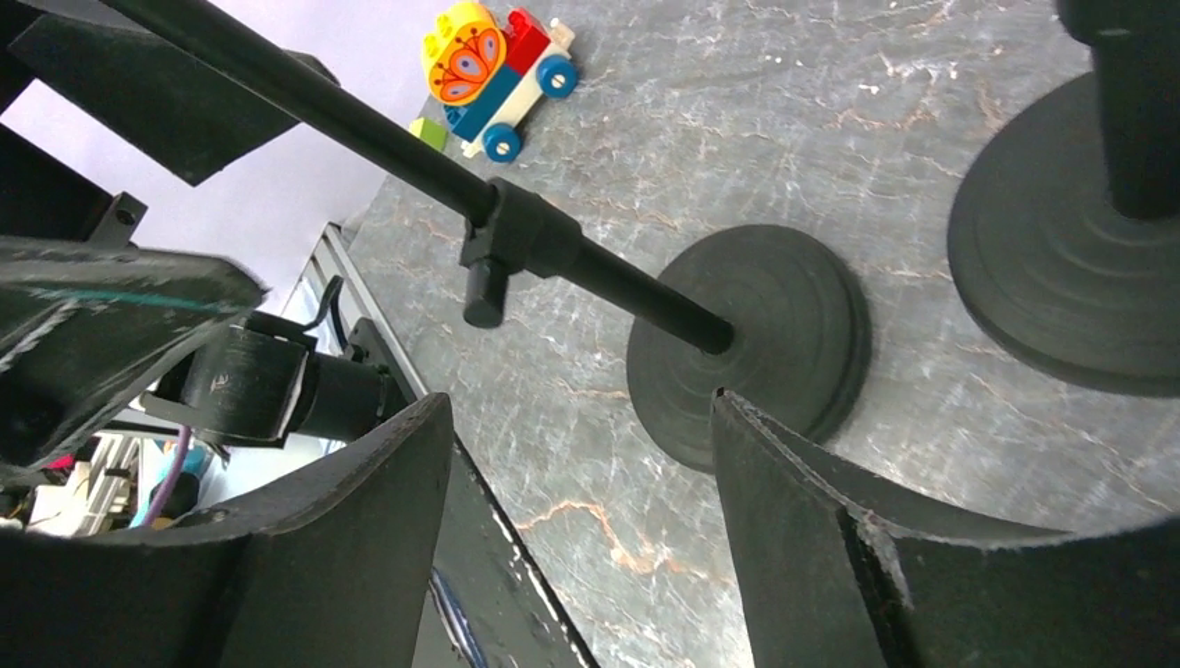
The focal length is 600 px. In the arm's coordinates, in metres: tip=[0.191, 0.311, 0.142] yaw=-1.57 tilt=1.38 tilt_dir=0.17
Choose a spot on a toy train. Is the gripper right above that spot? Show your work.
Toy train: pixel (493, 68)
Spot straight below the gripper: (805, 479)
Error right in the image ≈ -0.151 m
Error up in the image ≈ 0.292 m
Image right, in the arm's axes = (cos(yaw), sin(yaw)) = (cos(-1.57), sin(-1.57)) = (0.001, -1.000)
Image up, in the arm's axes = (-sin(yaw), cos(yaw)) = (1.000, 0.001)
Move = error right · image right + error up · image up = -0.151 · (0.001, -1.000) + 0.292 · (1.000, 0.001) = (0.292, 0.151) m
New position = tip + move = (0.191, 0.311) + (0.292, 0.151) = (0.483, 0.462) m
Length of the move = √(0.292² + 0.151²) = 0.329 m
Lined up (within 0.02 m)? 0.329 ≥ 0.02, so no
